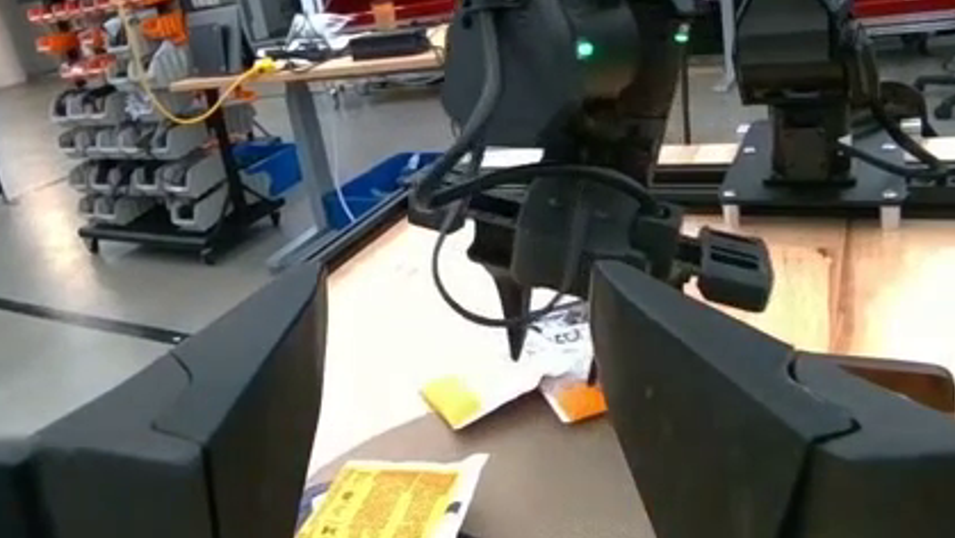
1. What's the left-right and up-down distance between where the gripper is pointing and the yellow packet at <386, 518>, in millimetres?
Left by 15 mm and down by 204 mm.
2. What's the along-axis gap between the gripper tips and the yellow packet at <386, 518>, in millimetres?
161 mm.
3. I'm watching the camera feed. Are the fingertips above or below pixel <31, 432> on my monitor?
Above.
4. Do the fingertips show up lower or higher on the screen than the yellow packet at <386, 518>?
Higher.
